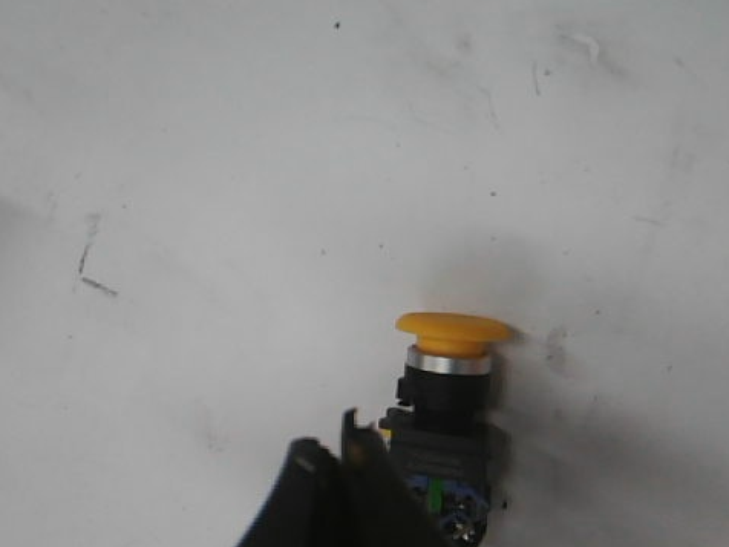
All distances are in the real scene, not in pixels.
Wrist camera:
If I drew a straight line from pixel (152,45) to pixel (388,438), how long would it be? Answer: 18 cm
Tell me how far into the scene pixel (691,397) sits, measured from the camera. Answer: 27 cm
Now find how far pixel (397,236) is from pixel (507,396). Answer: 7 cm
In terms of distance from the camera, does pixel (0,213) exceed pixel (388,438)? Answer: yes
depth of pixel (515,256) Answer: 28 cm
